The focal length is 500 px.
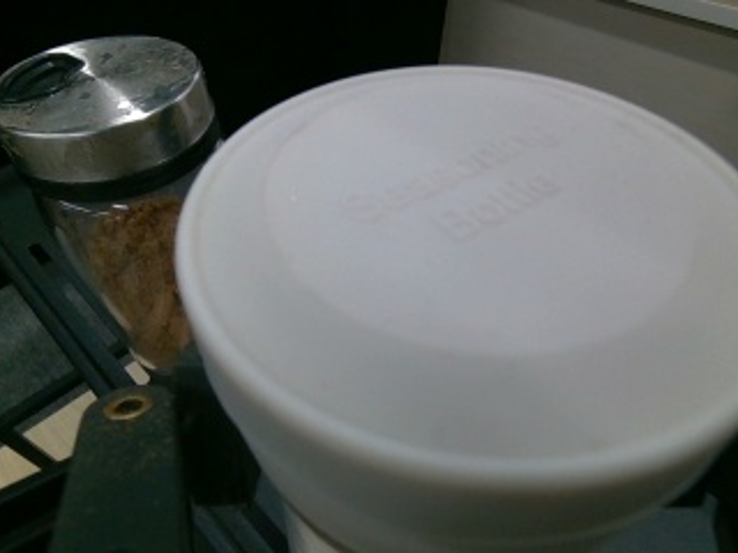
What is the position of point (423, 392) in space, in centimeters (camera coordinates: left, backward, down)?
(-0.6, -5.5, 1.3)

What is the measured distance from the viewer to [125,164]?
121 millimetres

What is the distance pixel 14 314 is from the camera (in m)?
1.415

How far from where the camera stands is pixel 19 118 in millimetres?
116

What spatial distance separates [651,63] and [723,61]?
0.163 m

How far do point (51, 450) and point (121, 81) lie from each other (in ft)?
1.589

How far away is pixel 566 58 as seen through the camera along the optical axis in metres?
1.445

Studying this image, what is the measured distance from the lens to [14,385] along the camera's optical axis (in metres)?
1.270

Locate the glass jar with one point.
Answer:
[114,173]

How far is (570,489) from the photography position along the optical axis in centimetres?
5.0

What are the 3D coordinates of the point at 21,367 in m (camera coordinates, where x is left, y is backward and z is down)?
(0.893, -1.306, 0.235)

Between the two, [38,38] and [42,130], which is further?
[38,38]

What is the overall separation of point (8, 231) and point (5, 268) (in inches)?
1.19

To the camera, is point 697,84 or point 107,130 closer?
point 107,130

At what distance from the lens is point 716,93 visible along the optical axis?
1247 millimetres

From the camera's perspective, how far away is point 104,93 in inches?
4.80

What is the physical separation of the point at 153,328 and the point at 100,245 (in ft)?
0.119

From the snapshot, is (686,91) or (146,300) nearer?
(146,300)
